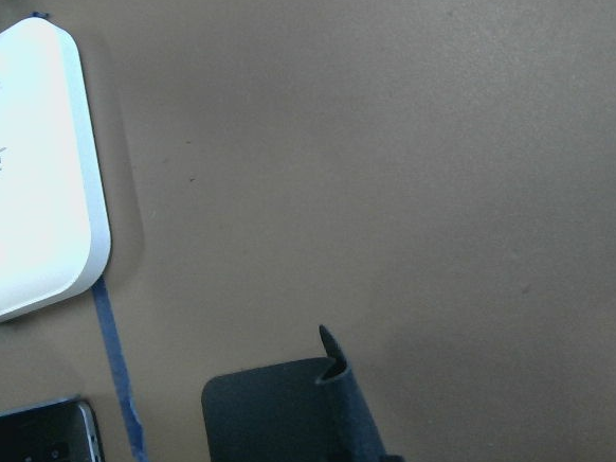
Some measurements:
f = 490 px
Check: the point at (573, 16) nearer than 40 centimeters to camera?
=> Yep.
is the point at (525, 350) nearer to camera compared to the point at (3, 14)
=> Yep.
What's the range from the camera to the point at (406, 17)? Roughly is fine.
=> 23 centimeters.
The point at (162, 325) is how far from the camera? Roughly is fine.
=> 26 centimeters.
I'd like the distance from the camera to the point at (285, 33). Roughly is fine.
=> 25 centimeters.
